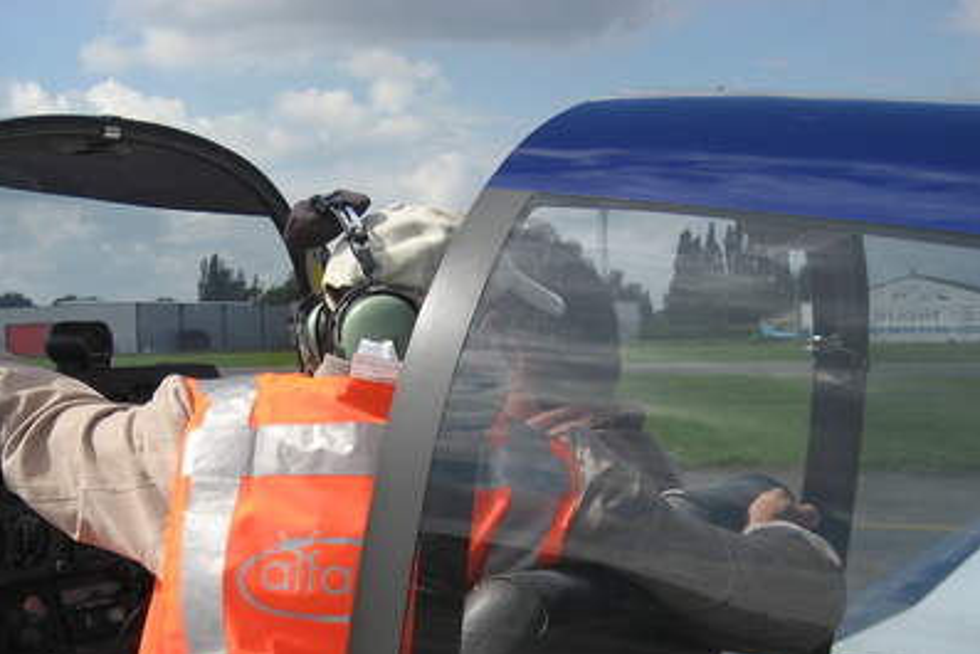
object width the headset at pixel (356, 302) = 0.2 metres
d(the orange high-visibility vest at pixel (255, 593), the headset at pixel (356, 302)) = 0.4 metres
